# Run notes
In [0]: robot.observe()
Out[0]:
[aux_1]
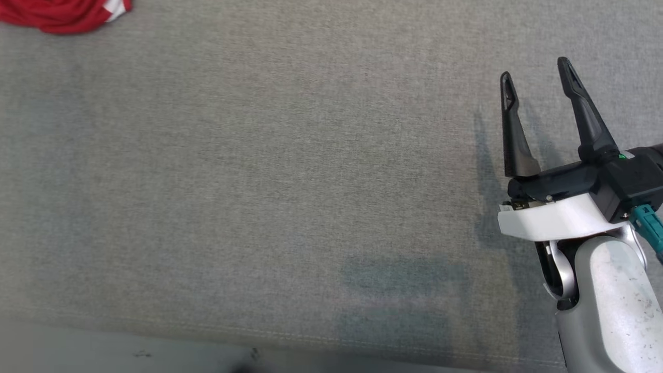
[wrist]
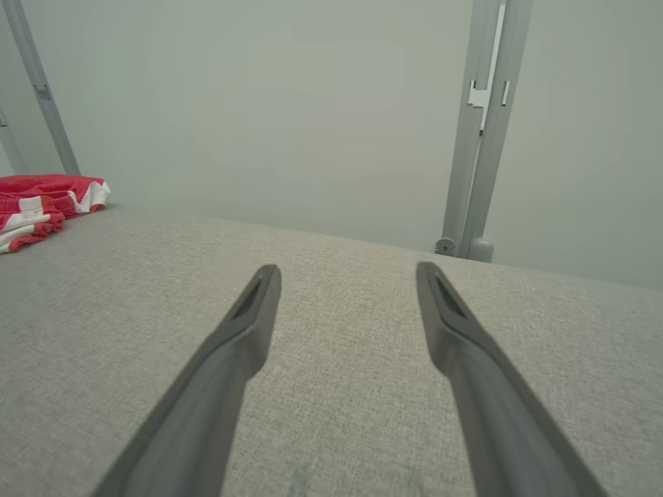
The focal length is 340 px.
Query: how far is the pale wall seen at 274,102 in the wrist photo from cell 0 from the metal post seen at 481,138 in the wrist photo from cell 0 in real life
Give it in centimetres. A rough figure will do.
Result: Roughly 37 centimeters in a straight line.
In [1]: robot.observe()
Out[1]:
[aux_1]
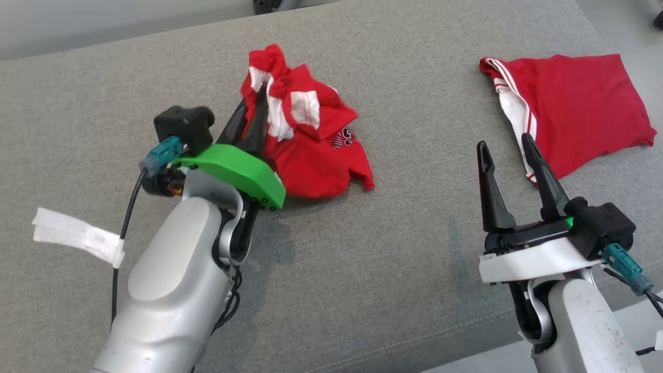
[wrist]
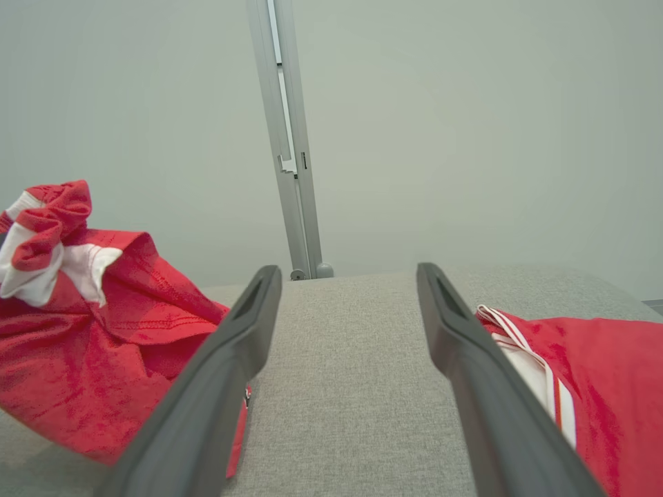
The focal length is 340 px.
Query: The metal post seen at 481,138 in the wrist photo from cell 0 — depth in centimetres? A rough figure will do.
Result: The metal post seen at 481,138 in the wrist photo from cell 0 sits about 54 centimeters away.
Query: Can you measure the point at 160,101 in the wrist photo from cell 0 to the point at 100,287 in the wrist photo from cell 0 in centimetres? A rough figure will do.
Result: Straight line: 58 centimeters.
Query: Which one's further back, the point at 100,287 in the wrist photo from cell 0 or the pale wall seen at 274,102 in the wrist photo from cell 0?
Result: The pale wall seen at 274,102 in the wrist photo from cell 0 is farther.
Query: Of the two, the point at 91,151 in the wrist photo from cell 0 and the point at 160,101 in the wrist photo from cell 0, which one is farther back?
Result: The point at 91,151 in the wrist photo from cell 0 is more distant.
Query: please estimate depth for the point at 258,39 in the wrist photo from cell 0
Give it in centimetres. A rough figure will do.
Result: 59 centimeters, roughly.
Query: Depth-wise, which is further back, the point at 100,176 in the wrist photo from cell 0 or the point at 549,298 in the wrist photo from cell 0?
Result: The point at 100,176 in the wrist photo from cell 0 is farther.
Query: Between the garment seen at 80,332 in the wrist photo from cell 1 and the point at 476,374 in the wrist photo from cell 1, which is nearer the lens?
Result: The point at 476,374 in the wrist photo from cell 1.
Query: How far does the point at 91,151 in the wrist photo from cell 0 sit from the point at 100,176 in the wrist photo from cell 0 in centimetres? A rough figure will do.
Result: Best guess: 7 centimeters.
